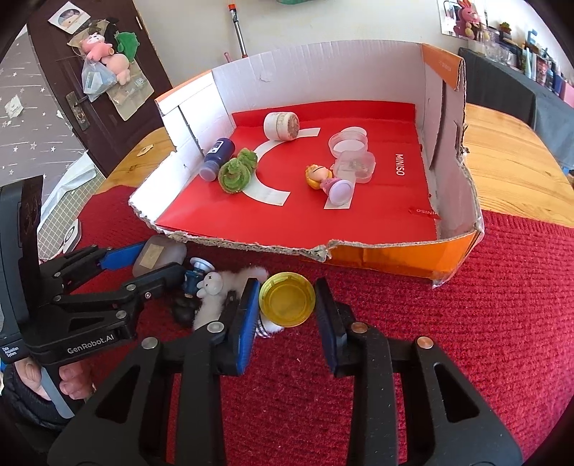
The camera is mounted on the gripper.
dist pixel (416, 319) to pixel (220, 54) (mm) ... 1495
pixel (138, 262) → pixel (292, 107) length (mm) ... 254
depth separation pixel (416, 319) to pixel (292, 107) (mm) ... 153
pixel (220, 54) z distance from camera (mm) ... 991
